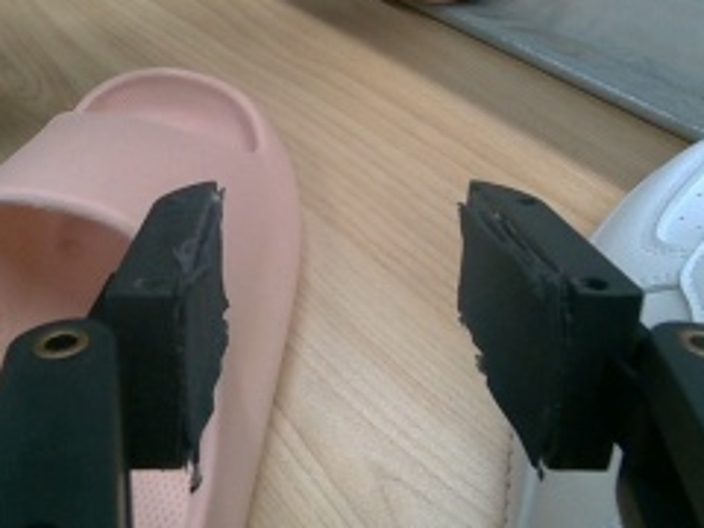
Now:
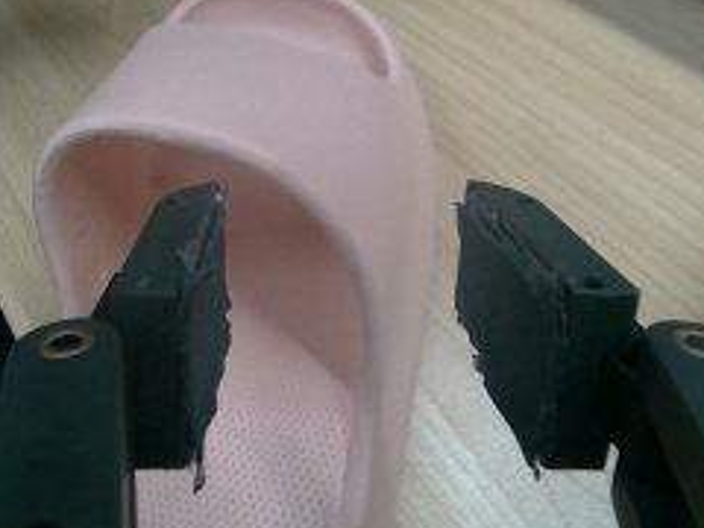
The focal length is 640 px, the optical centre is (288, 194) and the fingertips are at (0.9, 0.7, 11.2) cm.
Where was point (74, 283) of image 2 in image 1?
out of view
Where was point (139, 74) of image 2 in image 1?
[42, 153]
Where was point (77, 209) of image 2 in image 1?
out of view
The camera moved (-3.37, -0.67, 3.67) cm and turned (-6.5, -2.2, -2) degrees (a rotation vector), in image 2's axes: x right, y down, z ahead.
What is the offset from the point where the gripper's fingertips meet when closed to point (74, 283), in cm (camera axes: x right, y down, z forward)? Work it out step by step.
Same point in image 1: out of view, so can't triangulate
Depth ≈ 16.2 cm
Right of the camera = (x − centre x) × depth / focal length = (74 − 288) × 16.2 / 640 = -5.4 cm
Down from the camera = (y − centre y) × depth / focal length = (283 − 194) × 16.2 / 640 = 2.3 cm
From the fingertips = (right, down, depth) − fingertips = (-5.4, 2.3, 16.2) − (0.9, 0.7, 11.2) = (-6.3, 1.6, 5.0) cm
Between the fingers? no
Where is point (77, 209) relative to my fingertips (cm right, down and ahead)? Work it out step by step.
Same point in image 1: out of view, so can't triangulate
Depth ≈ 16.4 cm
Right of the camera = (x − centre x) × depth / focal length = (77 − 288) × 16.4 / 640 = -5.4 cm
Down from the camera = (y − centre y) × depth / focal length = (209 − 194) × 16.4 / 640 = 0.4 cm
From the fingertips = (right, down, depth) − fingertips = (-5.4, 0.4, 16.4) − (0.9, 0.7, 11.2) = (-6.3, -0.3, 5.2) cm
Between the fingers? no
